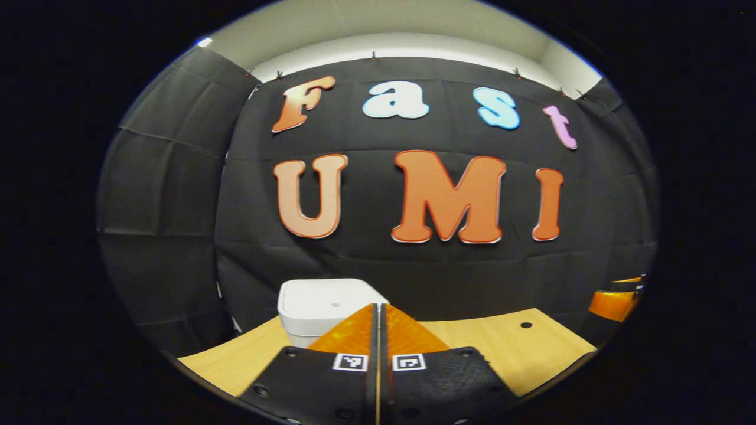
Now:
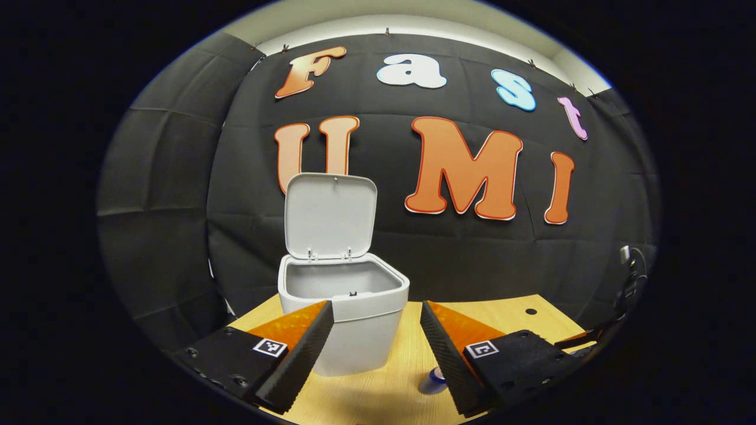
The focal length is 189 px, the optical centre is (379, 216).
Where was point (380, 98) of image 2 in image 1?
[366, 133]
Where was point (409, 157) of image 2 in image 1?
[394, 190]
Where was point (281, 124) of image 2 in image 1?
[279, 159]
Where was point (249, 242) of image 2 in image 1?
[255, 268]
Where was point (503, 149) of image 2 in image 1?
[485, 174]
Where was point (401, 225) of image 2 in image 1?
[391, 254]
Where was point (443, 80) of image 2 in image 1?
[425, 108]
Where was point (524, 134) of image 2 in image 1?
[507, 155]
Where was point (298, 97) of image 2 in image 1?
[293, 131]
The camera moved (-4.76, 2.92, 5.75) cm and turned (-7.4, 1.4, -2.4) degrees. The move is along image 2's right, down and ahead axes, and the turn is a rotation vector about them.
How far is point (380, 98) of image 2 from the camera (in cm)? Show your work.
Same point in image 1: (366, 133)
Lens distortion: too large to triangulate
Depth ≈ 51.1 cm
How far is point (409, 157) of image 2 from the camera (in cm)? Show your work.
Same point in image 1: (394, 190)
Lens distortion: too large to triangulate
Depth ≈ 52.5 cm
